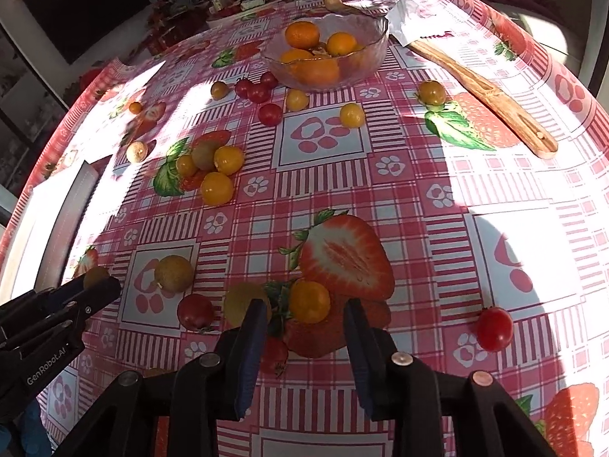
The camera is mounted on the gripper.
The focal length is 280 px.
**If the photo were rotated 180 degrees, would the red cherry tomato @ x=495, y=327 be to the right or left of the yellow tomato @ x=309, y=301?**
left

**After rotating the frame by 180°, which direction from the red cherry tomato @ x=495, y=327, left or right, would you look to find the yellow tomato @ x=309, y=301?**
right

